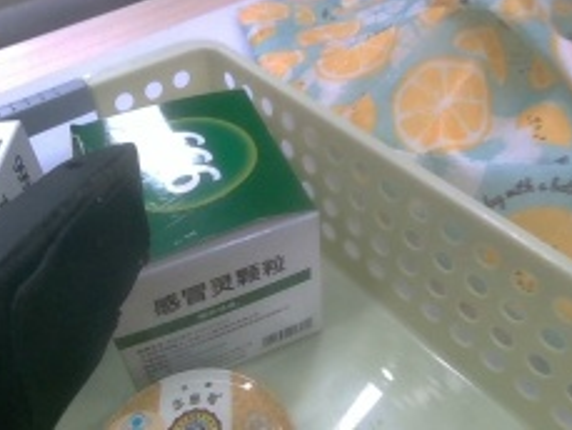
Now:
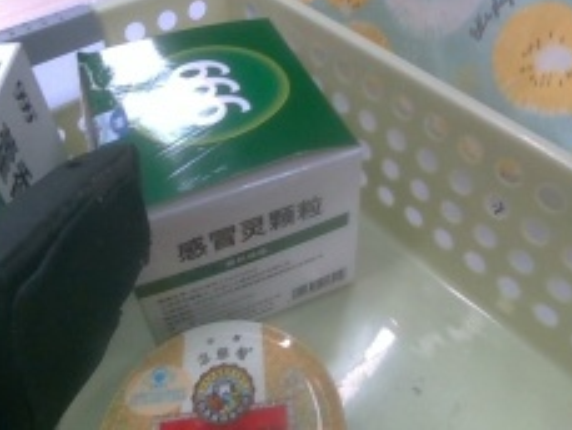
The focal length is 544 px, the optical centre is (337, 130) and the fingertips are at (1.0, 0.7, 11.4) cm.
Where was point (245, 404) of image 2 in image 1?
out of view
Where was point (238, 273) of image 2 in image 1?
[210, 325]
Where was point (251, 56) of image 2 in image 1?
[224, 126]
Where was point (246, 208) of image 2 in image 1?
[215, 267]
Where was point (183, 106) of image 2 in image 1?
[162, 175]
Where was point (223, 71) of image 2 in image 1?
[199, 141]
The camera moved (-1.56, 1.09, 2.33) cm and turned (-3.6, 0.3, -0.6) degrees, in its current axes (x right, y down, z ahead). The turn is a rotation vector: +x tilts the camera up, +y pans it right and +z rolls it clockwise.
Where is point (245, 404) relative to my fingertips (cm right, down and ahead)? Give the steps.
In image 1: out of view, so can't triangulate
Depth ≈ 15.9 cm
Right of the camera = (x − centre x) × depth / focal length = (245 − 337) × 15.9 / 544 = -2.7 cm
Down from the camera = (y − centre y) × depth / focal length = (404 − 130) × 15.9 / 544 = 8.0 cm
From the fingertips = (right, down, depth) − fingertips = (-2.7, 8.0, 15.9) − (1.0, 0.7, 11.4) = (-3.7, 7.3, 4.5) cm
Between the fingers? no
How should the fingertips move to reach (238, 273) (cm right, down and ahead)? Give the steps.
In image 1: (210, 325)
Lens distortion: small
Corrected for the turn = (210, 325) rotated by (3.6, -0.3, 0.6) degrees = (208, 286)
Parallax in x = 208 − 238 = -30 px
Pixels from centre = 208 − 337 = -129 px
Depth = (focal length × move right − pixels from centre × move ahead) / parallax = (544 × (-1.56) − (-129) × 2.33) / (-30) = (-848.64 − (-300.57)) / (-30) = -548.07 / (-30) = 18.3 cm
Right of the camera = (x − centre x) × depth / focal length = (238 − 337) × 18.3 / 544 = -3.3 cm
Down from the camera = (y − centre y) × depth / focal length = (273 − 130) × 18.3 / 544 = 4.8 cm
From the fingertips = (right, down, depth) − fingertips = (-3.3, 4.8, 18.3) − (1.0, 0.7, 11.4) = (-4.3, 4.1, 6.9) cm
Between the fingers? no
